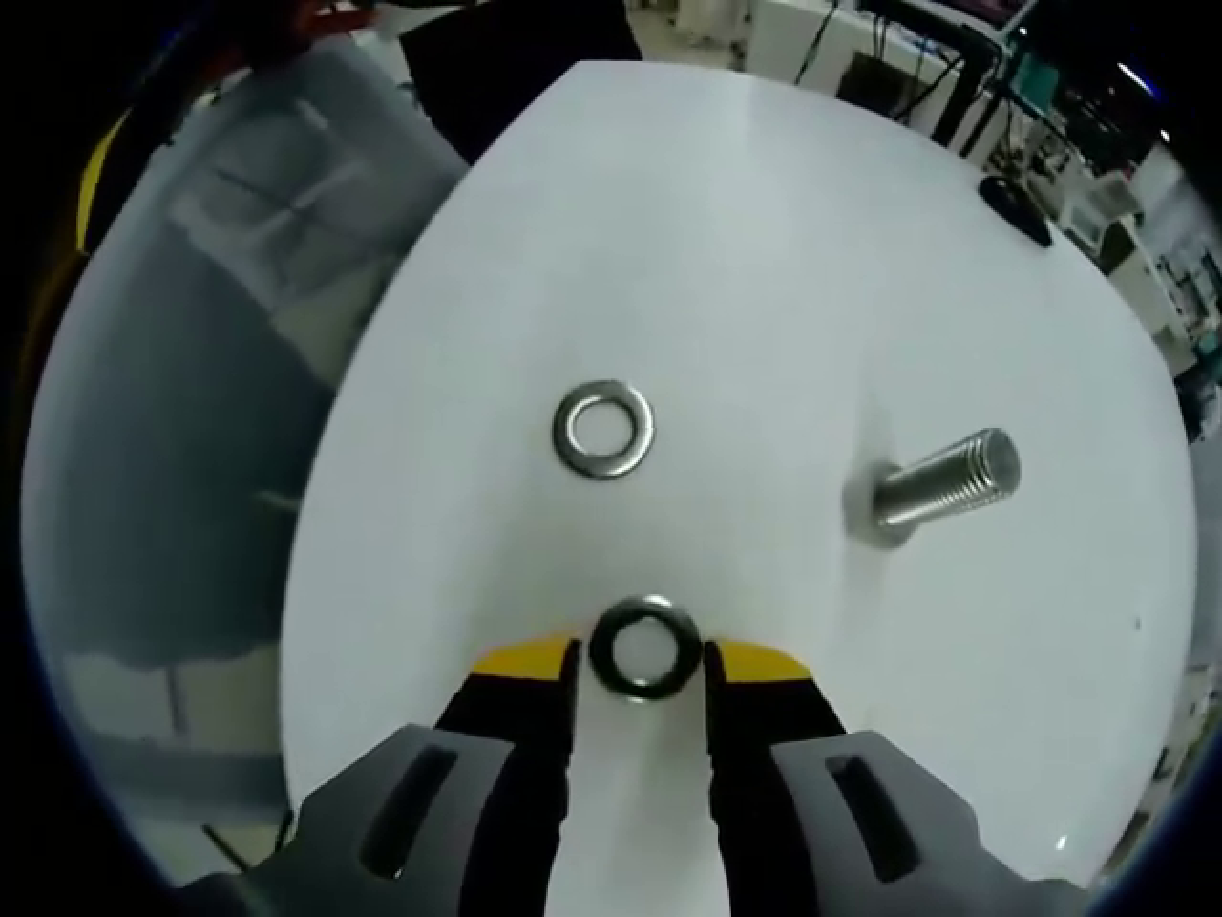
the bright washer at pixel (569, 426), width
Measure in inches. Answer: 1.4 inches
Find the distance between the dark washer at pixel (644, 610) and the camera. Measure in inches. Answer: 4.9 inches
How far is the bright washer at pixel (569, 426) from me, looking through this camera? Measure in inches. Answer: 5.5 inches
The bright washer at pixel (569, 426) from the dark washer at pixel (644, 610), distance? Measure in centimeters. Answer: 6.7 centimeters
